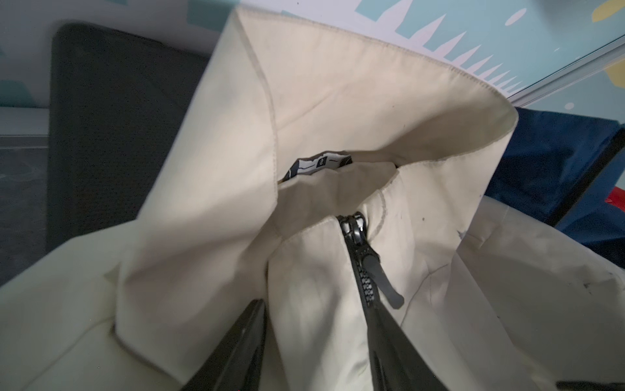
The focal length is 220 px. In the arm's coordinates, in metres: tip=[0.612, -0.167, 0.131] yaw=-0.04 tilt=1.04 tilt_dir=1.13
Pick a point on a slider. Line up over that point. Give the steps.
Slider: at (355, 230)
Where the gripper would land: (312, 313)
Error right in the image ≈ 0.024 m
Error up in the image ≈ 0.038 m
Image right, in the arm's axes = (cos(yaw), sin(yaw)) = (cos(-0.04), sin(-0.04)) = (0.999, -0.040)
Image up, in the arm's axes = (-sin(yaw), cos(yaw)) = (0.040, 0.999)
Move = error right · image right + error up · image up = 0.024 · (0.999, -0.040) + 0.038 · (0.040, 0.999) = (0.025, 0.037) m
Target = tip + move = (0.612, -0.167) + (0.025, 0.037) = (0.637, -0.130) m
Distance to move = √(0.025² + 0.037²) = 0.045 m
Already lined up (within 0.02 m)? 0.045 ≥ 0.02, so no
